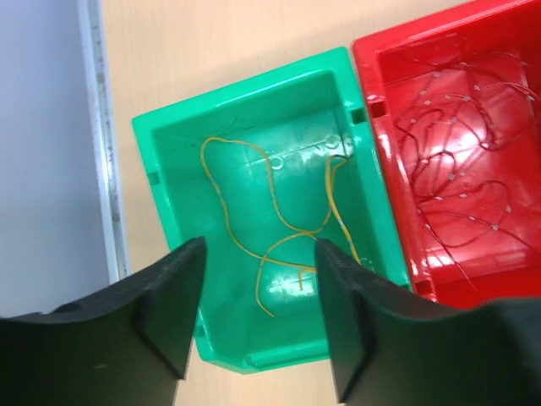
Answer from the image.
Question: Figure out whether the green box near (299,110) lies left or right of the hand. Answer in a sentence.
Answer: With respect to the fingers, the green box near (299,110) is located on the right.

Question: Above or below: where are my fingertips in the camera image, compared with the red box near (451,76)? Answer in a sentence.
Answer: In the camera image, the fingertips are below the red box near (451,76).

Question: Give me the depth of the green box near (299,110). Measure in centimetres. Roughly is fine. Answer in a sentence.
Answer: Measured from the camera, the green box near (299,110) is 22 centimeters away.

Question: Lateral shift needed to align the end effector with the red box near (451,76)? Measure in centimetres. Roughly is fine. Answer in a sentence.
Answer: The left/right gap between the gripper fingers and the red box near (451,76) measures 12 centimeters right.

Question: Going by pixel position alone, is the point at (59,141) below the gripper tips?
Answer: No.

